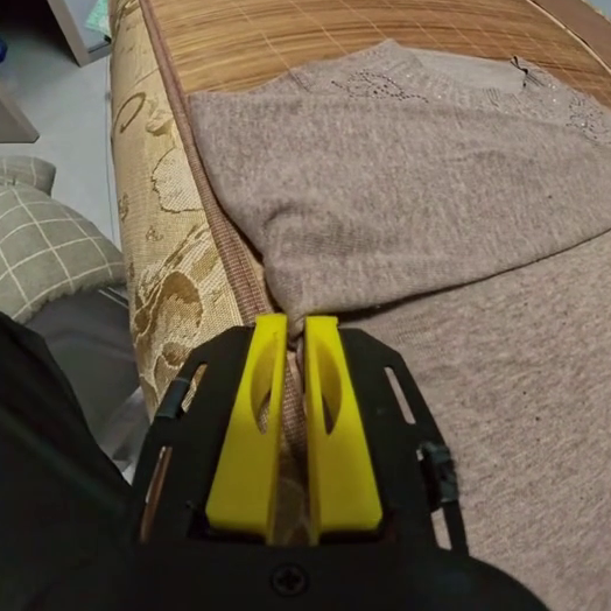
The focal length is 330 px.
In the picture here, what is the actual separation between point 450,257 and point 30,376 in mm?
346

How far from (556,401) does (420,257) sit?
0.154m

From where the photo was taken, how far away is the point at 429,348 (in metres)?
0.208

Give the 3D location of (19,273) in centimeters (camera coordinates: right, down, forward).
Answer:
(-29.1, -3.7, 25.7)

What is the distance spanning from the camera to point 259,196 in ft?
0.722

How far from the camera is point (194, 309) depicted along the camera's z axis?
0.220m

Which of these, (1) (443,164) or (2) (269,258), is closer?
(2) (269,258)

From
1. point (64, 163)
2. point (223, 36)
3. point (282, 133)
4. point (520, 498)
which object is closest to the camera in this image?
point (520, 498)

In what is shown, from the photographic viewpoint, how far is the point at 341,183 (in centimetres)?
23.9

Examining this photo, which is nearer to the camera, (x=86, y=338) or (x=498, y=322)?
(x=498, y=322)

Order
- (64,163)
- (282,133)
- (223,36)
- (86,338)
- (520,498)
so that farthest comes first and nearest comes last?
1. (64,163)
2. (86,338)
3. (223,36)
4. (282,133)
5. (520,498)

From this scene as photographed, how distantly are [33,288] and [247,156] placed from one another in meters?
0.250

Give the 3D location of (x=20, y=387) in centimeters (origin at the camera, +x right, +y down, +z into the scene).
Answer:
(-22.2, 6.1, 19.2)

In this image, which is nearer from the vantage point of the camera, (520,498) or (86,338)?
(520,498)

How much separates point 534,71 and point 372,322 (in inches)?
18.53

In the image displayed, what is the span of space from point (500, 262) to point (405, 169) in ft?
0.345

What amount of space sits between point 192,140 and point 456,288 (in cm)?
24.6

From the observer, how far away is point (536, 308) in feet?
0.738

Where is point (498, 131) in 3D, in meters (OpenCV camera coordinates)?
(0.200, -0.181, 0.281)

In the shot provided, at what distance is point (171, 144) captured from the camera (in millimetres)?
263

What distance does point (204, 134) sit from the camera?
242mm

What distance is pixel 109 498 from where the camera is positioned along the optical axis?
181 millimetres

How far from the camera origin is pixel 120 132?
0.306 metres
